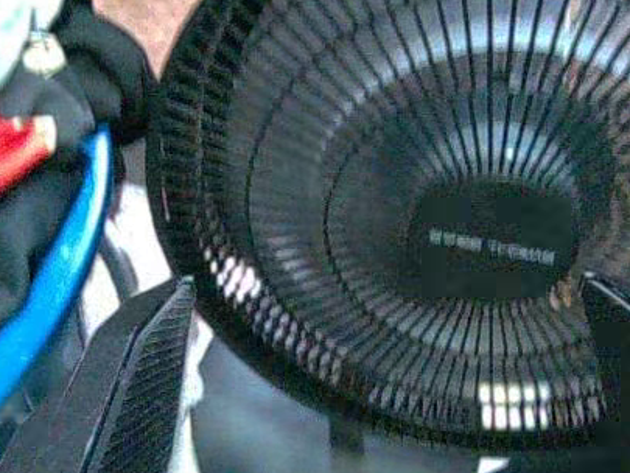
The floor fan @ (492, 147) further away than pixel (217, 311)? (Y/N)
N

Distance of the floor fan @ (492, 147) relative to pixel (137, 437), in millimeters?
Straight-line distance, pixel (137, 437) to the floor fan @ (492, 147): 218 millimeters.

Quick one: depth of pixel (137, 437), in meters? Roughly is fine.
In this image, the depth of pixel (137, 437) is roughly 0.08 meters.

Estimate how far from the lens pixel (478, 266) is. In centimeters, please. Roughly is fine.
Pixel (478, 266) appears at a camera distance of 30 centimeters.

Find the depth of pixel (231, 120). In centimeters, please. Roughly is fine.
Relative to the camera, pixel (231, 120) sits at a depth of 29 centimeters.

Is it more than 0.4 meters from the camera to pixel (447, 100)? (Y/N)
N

